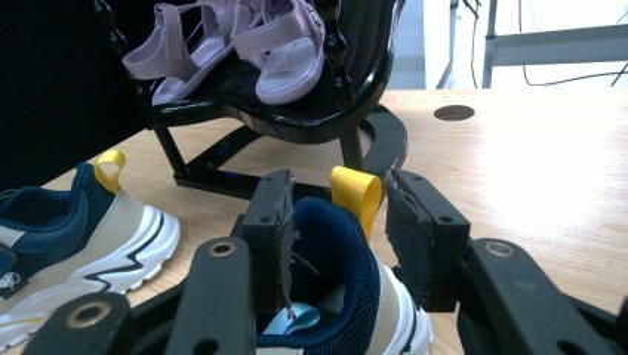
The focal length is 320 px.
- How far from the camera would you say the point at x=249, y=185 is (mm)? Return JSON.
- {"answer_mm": 353}
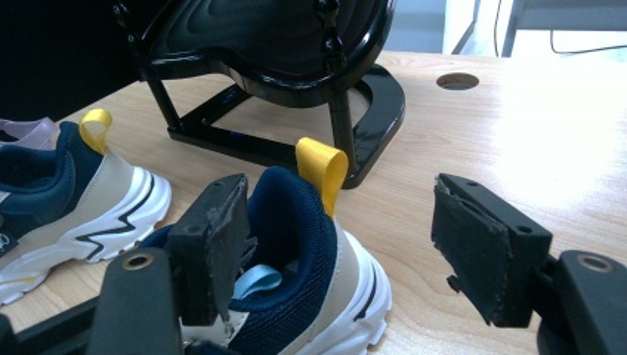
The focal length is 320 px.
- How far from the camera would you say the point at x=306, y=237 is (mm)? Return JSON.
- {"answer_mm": 137}
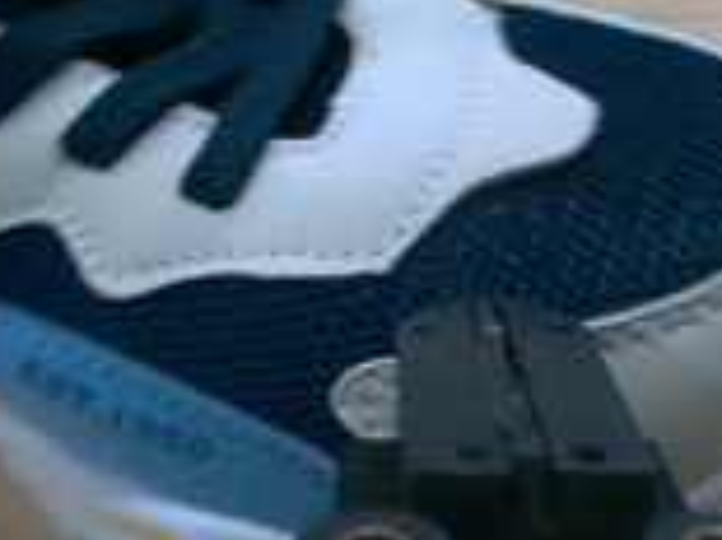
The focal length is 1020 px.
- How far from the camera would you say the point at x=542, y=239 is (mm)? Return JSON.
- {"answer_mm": 121}
